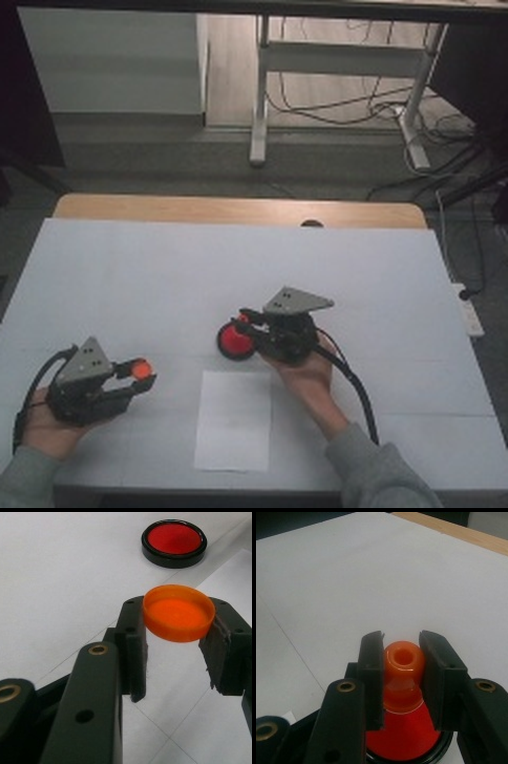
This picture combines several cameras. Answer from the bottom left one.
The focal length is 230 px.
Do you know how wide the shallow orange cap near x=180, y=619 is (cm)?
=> Something like 3.2 cm.
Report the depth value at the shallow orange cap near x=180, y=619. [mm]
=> Around 105 mm.
